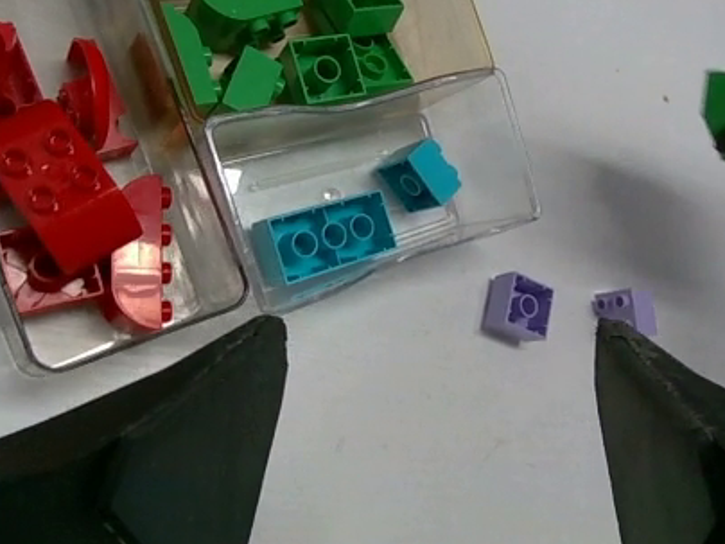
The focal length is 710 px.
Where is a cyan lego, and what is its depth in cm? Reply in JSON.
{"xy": [417, 175], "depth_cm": 36.7}
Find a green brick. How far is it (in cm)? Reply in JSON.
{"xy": [322, 69], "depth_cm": 34.8}
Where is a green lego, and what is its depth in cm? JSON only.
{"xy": [358, 0], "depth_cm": 35.4}
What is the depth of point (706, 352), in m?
0.532
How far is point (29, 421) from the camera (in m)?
0.274
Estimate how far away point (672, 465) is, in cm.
9.4
